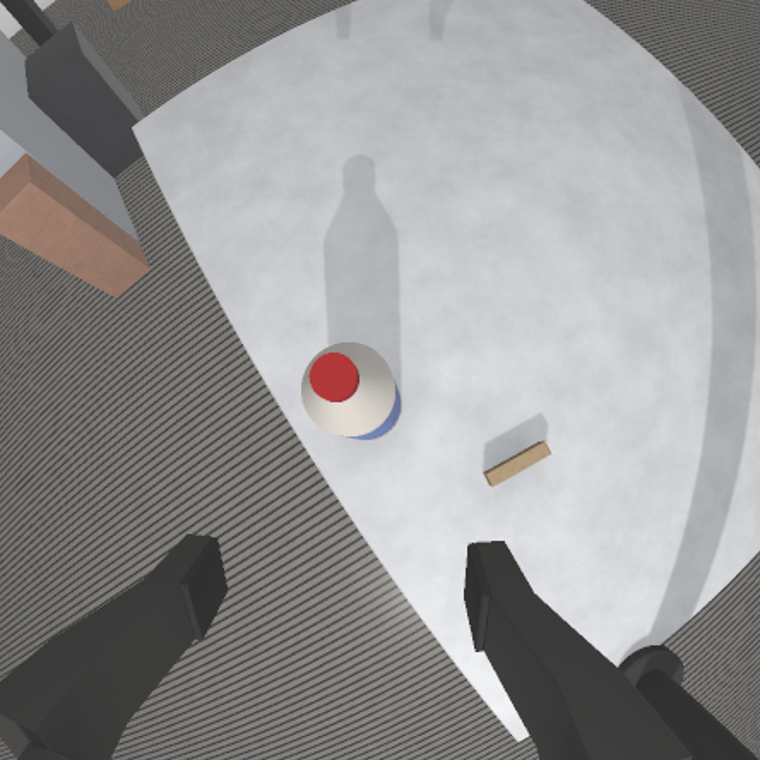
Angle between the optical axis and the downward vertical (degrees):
10
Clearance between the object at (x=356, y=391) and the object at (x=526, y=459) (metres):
0.098
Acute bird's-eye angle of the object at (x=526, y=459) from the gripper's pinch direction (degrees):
27
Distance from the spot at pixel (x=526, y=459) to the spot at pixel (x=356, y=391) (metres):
0.199
